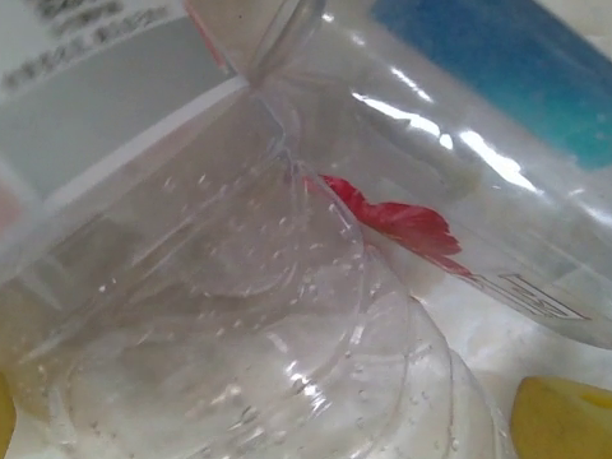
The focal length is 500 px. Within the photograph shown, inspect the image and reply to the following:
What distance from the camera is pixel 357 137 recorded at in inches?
4.03

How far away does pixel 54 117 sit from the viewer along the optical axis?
0.060 m

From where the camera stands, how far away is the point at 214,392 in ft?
0.389

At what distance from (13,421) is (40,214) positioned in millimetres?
55

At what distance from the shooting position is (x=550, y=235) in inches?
4.28

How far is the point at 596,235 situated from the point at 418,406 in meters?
0.066

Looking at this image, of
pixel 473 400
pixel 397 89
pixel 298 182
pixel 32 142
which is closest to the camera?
pixel 32 142

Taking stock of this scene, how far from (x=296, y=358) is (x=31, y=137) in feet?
0.288

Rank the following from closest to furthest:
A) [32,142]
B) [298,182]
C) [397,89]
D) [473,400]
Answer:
[32,142], [397,89], [298,182], [473,400]

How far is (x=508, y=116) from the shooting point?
3.96 inches

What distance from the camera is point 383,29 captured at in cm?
9.7

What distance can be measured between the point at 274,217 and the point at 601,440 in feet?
0.241

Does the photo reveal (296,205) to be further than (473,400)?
No

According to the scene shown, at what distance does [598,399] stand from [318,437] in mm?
68

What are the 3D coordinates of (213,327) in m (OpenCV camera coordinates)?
(-0.022, 0.023, 0.118)

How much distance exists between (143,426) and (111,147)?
77 millimetres

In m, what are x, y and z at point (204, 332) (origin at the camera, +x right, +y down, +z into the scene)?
(-0.024, 0.024, 0.117)

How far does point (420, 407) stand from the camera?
145 mm

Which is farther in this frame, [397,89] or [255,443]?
[255,443]

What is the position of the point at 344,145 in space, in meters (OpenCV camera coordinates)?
(0.008, -0.017, 0.105)

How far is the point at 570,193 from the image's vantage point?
106mm

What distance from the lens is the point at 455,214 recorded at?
0.353 feet

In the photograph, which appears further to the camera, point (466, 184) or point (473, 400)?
point (473, 400)
